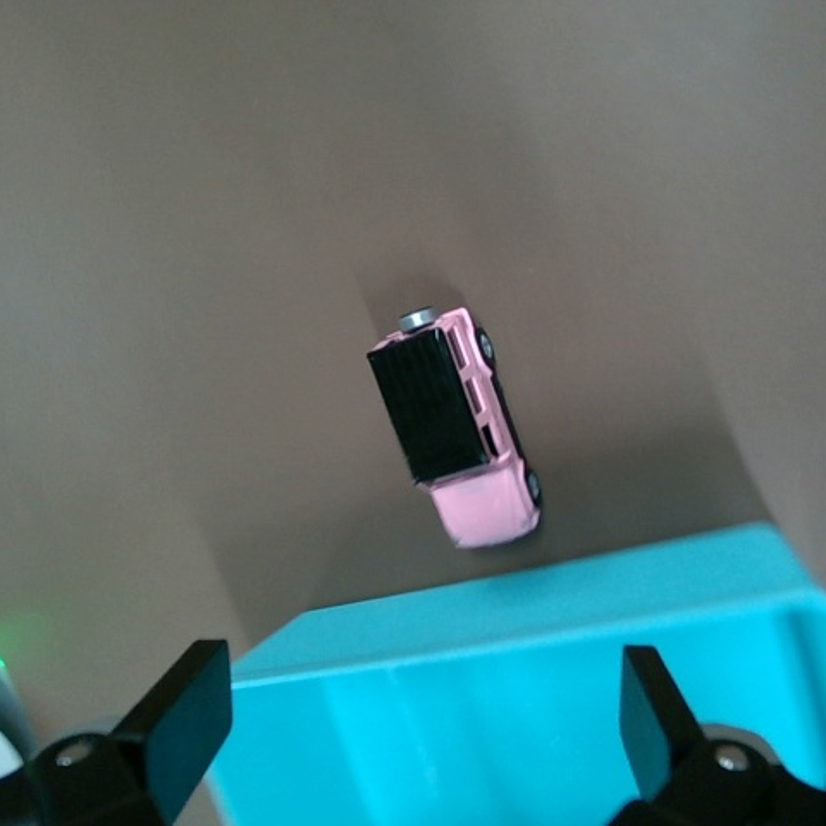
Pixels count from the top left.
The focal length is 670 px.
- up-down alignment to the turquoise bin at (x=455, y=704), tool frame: down 0.14 m
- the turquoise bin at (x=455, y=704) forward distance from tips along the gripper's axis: 0.22 m
